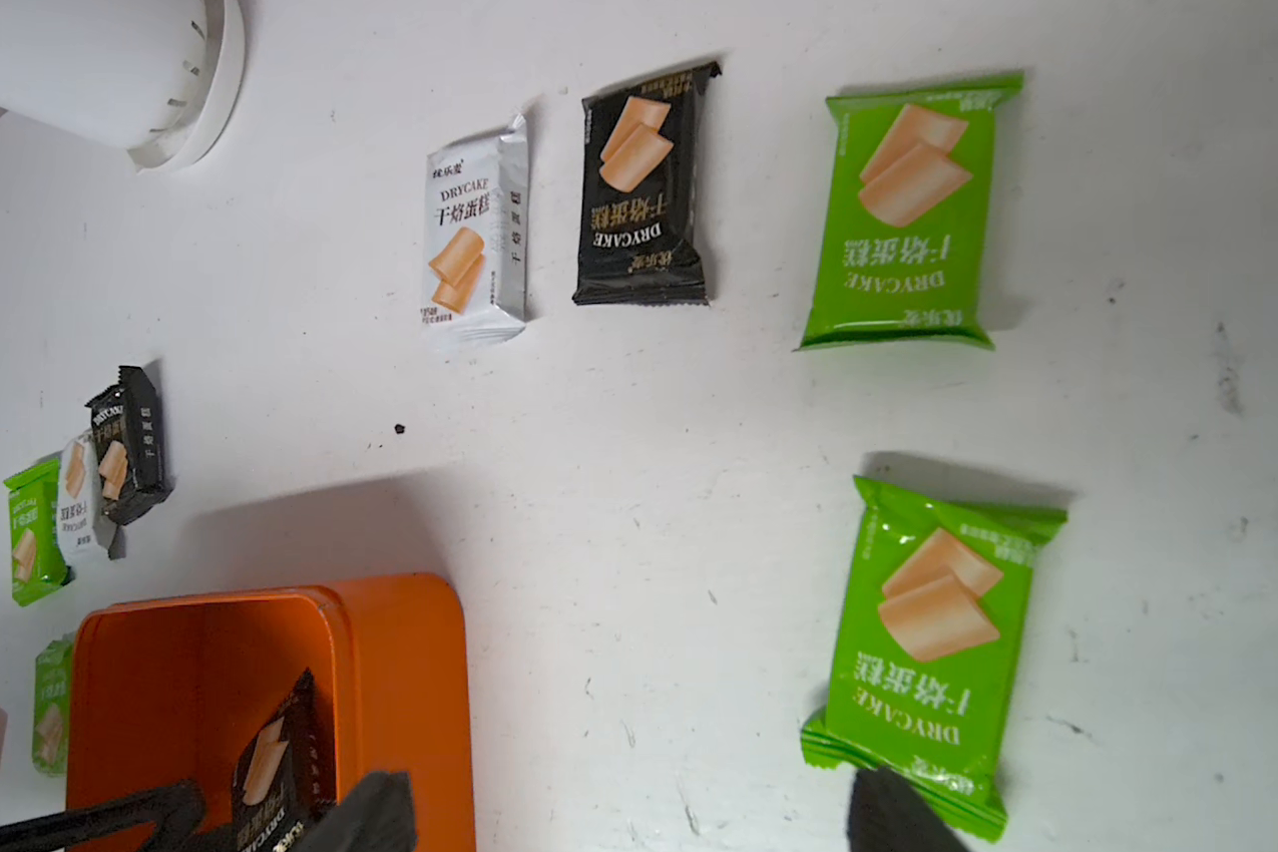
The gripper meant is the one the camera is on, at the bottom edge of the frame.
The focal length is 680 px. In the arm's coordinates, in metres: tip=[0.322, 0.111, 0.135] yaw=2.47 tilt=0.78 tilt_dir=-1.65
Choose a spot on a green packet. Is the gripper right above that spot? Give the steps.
Green packet: at (929, 639)
Going straight down, the gripper lands at: (827, 662)
Offset right in the image ≈ 0.030 m
Offset up in the image ≈ 0.010 m
Image right, in the arm's axes = (cos(yaw), sin(yaw)) = (cos(2.47), sin(2.47)) = (-0.783, 0.622)
Image up, in the arm's axes = (-sin(yaw), cos(yaw)) = (-0.622, -0.783)
Move = offset right × image right + offset up × image up = 0.030 × (-0.783, 0.622) + 0.010 × (-0.622, -0.783) = (-0.030, 0.011) m
Target = tip + move = (0.322, 0.111) + (-0.030, 0.011) = (0.292, 0.122) m
Distance to move = √((-0.030)² + 0.011²) = 0.032 m
Lined up (within 0.02 m)? 0.032 ≥ 0.02, so no
